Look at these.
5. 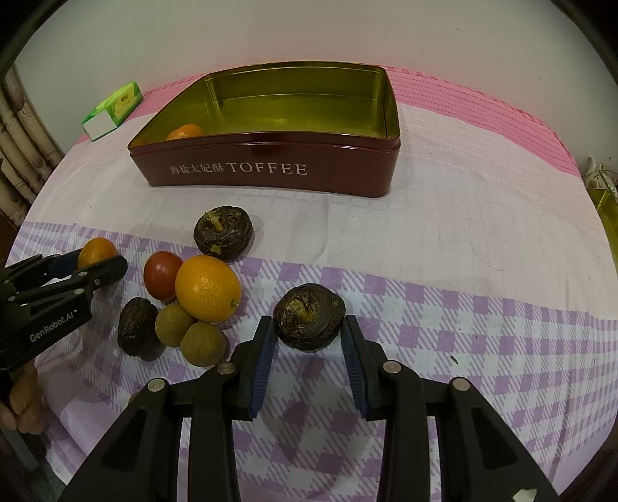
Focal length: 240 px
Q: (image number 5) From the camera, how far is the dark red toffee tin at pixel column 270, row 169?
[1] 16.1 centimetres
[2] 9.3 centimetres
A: [1]
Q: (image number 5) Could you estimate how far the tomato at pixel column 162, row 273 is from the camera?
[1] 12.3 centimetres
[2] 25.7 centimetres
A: [1]
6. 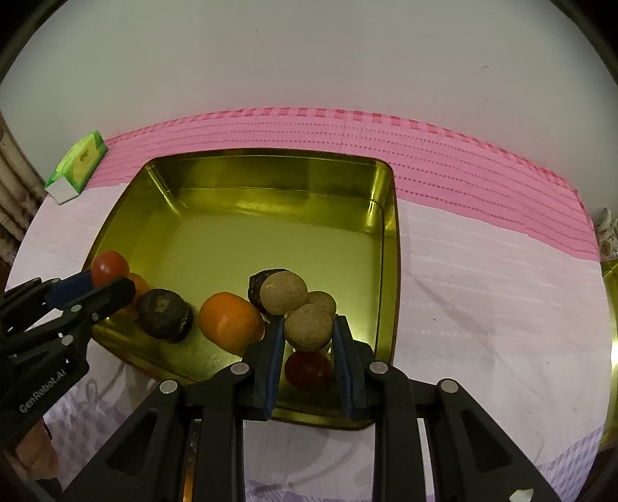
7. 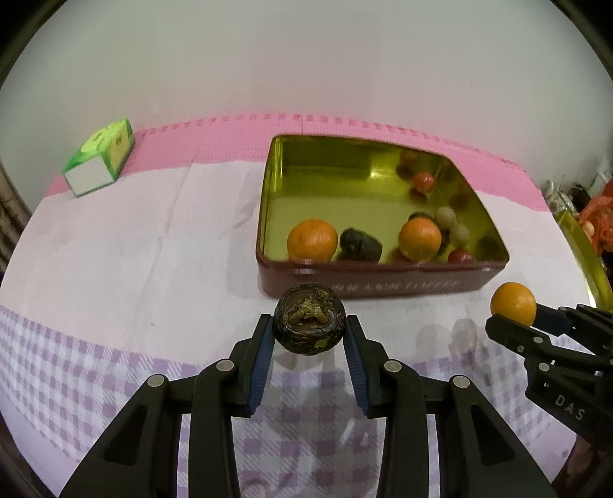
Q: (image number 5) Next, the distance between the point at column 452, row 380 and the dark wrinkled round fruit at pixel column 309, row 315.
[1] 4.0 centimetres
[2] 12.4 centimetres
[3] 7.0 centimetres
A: [3]
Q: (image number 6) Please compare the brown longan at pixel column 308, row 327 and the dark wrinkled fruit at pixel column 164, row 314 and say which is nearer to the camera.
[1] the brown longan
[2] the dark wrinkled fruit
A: [1]
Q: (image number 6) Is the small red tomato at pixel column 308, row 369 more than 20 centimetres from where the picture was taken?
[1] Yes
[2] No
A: [2]
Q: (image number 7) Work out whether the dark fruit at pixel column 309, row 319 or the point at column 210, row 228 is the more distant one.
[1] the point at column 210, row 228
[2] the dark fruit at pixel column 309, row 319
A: [1]
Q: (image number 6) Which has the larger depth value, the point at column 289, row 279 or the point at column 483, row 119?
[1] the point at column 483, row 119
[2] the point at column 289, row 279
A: [1]
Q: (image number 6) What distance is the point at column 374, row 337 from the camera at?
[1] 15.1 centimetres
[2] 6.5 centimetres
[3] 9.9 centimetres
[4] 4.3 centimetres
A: [1]
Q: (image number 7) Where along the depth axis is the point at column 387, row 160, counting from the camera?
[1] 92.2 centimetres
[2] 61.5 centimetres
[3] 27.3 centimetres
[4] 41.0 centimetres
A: [3]
